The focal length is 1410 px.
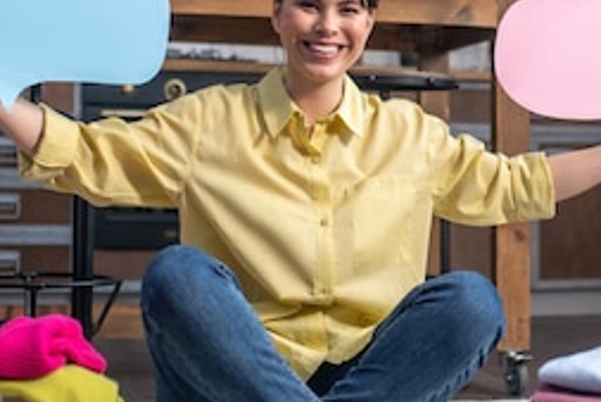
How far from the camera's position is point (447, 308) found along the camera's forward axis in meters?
1.81

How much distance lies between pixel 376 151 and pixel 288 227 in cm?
17

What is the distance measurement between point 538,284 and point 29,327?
3.27 metres

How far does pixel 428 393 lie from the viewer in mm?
1851

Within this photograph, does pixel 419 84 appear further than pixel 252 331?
Yes

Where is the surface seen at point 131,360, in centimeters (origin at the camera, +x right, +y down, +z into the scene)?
(-39, 37, 338)

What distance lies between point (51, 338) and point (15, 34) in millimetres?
434

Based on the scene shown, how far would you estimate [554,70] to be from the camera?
2.05 m

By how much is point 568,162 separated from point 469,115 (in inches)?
108

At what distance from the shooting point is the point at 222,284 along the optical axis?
1747mm

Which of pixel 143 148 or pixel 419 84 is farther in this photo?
pixel 419 84

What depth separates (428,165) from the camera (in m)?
1.95

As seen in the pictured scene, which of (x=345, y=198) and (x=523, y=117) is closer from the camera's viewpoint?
(x=345, y=198)

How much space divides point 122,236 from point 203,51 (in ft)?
2.82

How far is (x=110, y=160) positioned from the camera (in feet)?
6.02

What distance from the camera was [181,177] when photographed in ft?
6.21

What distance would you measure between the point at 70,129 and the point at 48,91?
2599 mm

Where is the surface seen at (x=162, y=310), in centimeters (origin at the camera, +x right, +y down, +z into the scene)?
(-17, 13, 176)

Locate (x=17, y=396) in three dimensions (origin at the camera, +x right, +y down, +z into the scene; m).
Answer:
(-0.30, 0.21, 1.57)

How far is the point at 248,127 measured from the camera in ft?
6.24

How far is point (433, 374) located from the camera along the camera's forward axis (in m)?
1.83
